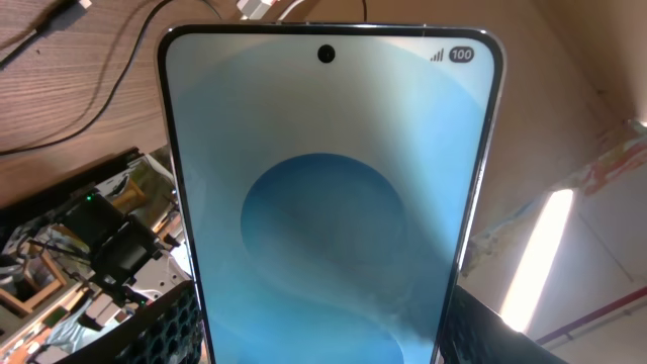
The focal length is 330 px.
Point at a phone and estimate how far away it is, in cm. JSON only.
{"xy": [329, 116], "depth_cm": 7.2}
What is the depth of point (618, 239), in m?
2.060
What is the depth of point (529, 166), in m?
0.844
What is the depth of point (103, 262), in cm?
45.3
